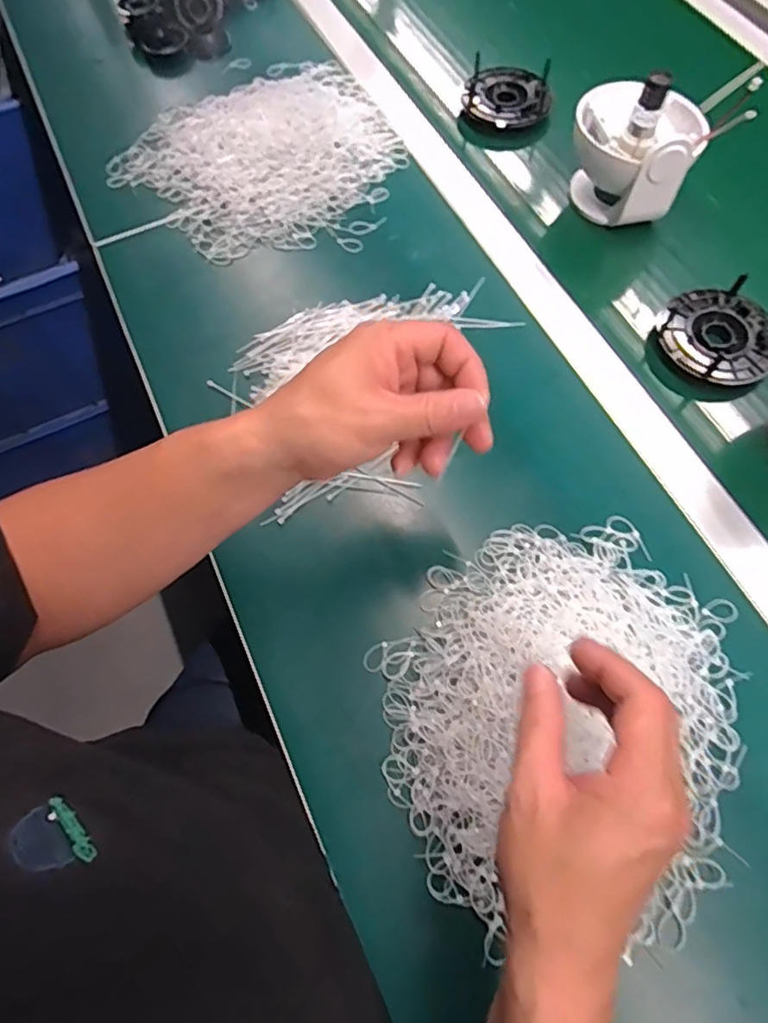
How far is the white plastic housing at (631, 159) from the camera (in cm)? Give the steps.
Edge pixels: (652, 73), (651, 222)
Real size ≈ 14.1 cm
Size in the image = √((652 - 651)² + (222 - 73)²) = 149 px
Focal length ≈ 590 px
Depth = focal length × real size / size in the image = 590 × 14.1 / 149 = 55.8 cm
